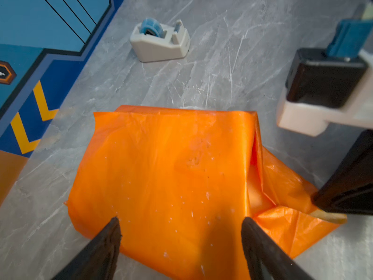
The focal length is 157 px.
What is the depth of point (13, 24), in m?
0.326
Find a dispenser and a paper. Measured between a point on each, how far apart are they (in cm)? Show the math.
Dispenser: pixel (160, 43), depth ≈ 30.7 cm
Paper: pixel (169, 169), depth ≈ 14.4 cm
Difference in the image plane ≈ 20.2 cm
Depth difference = 30.7 − 14.4 = 16.3 cm
Straight-line distance = √(difference in the image plane² + depth difference²) = √(20.2² + 16.3²) = 26.0 cm
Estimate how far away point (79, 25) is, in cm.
43.9
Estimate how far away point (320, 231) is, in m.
0.149
